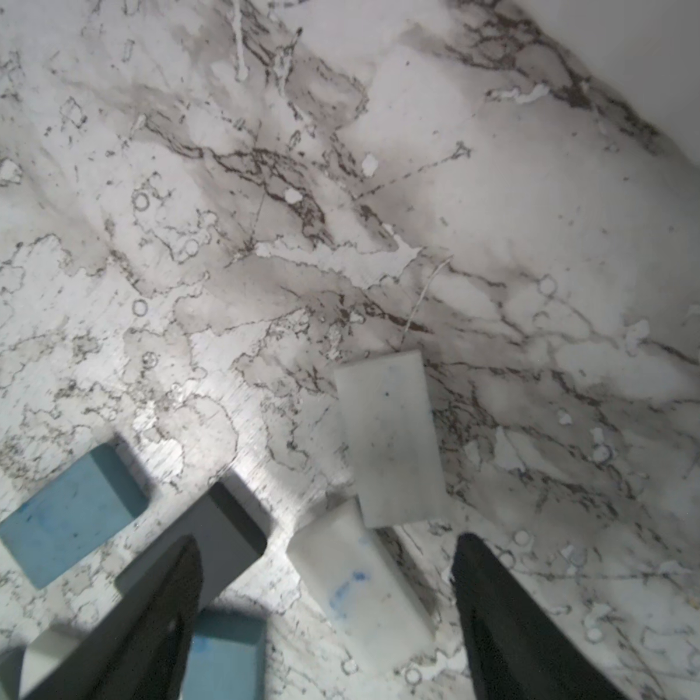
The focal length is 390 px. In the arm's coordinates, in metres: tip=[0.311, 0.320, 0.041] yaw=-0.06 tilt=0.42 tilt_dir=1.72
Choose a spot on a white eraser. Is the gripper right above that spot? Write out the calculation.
White eraser: at (354, 582)
Spot straight below the gripper: (340, 513)
Error right in the image ≈ 0.004 m
Error up in the image ≈ -0.020 m
Image right, in the arm's axes = (cos(yaw), sin(yaw)) = (cos(-0.06), sin(-0.06)) = (0.998, -0.060)
Image up, in the arm's axes = (-sin(yaw), cos(yaw)) = (0.060, 0.998)
Move = error right × image right + error up × image up = 0.004 × (0.998, -0.060) + (-0.020) × (0.060, 0.998) = (0.003, -0.020) m
New position = tip + move = (0.311, 0.320) + (0.003, -0.020) = (0.314, 0.300) m
Distance to move = √(0.003² + (-0.020)²) = 0.02022 m
Lined up (within 0.02 m)? 0.02022 ≥ 0.02, so no
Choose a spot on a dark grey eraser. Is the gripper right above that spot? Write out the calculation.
Dark grey eraser: at (209, 533)
Spot straight below the gripper: (340, 513)
Error right in the image ≈ -0.042 m
Error up in the image ≈ -0.009 m
Image right, in the arm's axes = (cos(yaw), sin(yaw)) = (cos(-0.06), sin(-0.06)) = (0.998, -0.060)
Image up, in the arm's axes = (-sin(yaw), cos(yaw)) = (0.060, 0.998)
Move = error right × image right + error up × image up = -0.042 × (0.998, -0.060) + (-0.009) × (0.060, 0.998) = (-0.042, -0.006) m
New position = tip + move = (0.311, 0.320) + (-0.042, -0.006) = (0.269, 0.314) m
Distance to move = √((-0.042)² + (-0.006)²) = 0.042 m
Lined up (within 0.02 m)? 0.042 ≥ 0.02, so no
